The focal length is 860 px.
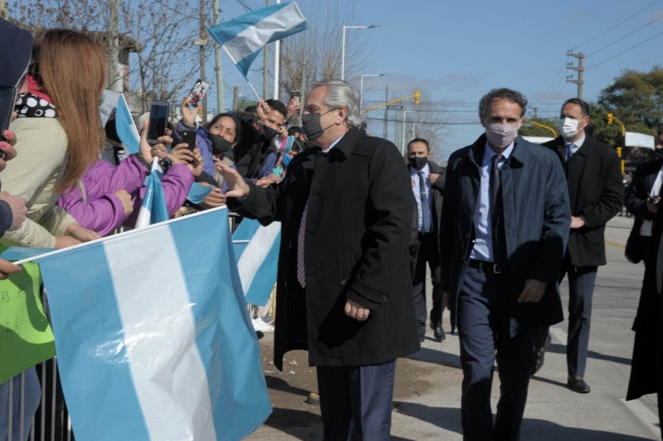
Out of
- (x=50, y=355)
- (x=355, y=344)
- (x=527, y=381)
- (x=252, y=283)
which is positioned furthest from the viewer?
(x=252, y=283)

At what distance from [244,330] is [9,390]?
37.8 inches

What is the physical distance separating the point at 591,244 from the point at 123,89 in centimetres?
1087

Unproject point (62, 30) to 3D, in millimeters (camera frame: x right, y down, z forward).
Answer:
(-1115, -789, 3569)

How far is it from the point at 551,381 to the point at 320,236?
3.72m

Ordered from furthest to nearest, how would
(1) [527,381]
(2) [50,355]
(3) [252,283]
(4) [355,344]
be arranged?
(3) [252,283] > (1) [527,381] > (4) [355,344] > (2) [50,355]

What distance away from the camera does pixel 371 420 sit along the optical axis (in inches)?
159

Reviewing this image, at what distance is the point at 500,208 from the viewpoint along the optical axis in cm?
478

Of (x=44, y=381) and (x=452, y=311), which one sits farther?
(x=452, y=311)

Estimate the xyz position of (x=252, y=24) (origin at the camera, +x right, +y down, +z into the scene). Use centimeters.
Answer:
(-83, -208, 909)

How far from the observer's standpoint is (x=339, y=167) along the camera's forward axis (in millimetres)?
4182

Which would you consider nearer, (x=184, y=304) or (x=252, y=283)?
(x=184, y=304)

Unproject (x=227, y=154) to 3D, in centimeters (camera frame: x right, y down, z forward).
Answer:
(-96, -61, 799)

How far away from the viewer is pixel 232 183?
4.52 m

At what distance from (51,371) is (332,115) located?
1783mm

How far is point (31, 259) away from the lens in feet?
9.18

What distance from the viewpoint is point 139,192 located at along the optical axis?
503cm

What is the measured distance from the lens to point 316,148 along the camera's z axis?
175 inches

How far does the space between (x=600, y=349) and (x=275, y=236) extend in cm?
362

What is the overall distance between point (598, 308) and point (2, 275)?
9.68 meters

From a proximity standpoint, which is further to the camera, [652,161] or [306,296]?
[652,161]

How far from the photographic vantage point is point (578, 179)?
22.4 ft

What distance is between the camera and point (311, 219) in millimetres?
4175
